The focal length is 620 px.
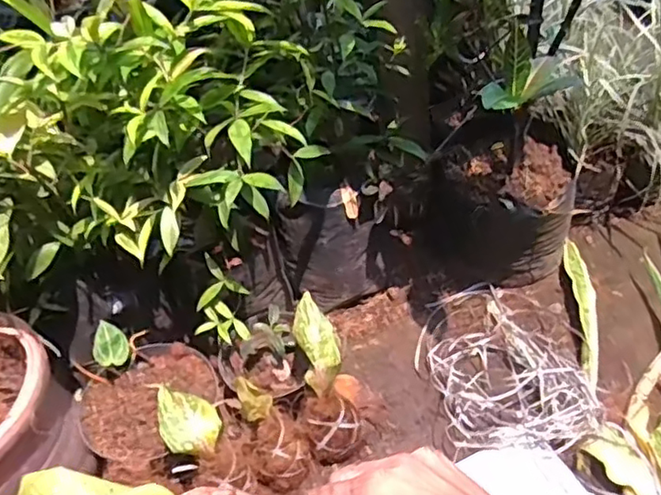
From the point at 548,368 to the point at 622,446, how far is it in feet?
0.43

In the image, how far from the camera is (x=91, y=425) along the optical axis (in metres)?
0.80

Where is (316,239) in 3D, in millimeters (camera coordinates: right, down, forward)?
(-22, -13, 969)

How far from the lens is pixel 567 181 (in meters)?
0.94

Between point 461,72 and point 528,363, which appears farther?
point 461,72

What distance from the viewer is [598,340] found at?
36.66 inches

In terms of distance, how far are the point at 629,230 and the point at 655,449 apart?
442 mm

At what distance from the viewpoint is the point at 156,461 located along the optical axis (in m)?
0.75

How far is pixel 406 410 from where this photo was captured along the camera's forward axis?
0.90m

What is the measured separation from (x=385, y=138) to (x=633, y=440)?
547mm

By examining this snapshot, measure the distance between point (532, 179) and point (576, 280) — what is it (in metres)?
0.19

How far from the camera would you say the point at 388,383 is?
94.8 cm

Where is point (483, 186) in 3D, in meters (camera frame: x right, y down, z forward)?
(0.239, -0.096, 0.958)

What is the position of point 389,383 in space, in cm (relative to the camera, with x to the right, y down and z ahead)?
(9.0, 20.9, 94.7)

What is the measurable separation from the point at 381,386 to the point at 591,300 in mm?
368

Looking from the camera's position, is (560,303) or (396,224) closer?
(560,303)

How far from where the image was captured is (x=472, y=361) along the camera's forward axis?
93.8cm

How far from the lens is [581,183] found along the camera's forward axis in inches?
42.49

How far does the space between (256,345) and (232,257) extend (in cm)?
13.6

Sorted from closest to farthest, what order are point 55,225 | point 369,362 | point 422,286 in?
1. point 55,225
2. point 369,362
3. point 422,286

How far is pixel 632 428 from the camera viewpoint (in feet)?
2.60

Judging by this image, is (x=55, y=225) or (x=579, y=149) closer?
(x=55, y=225)

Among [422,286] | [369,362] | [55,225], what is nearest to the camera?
[55,225]
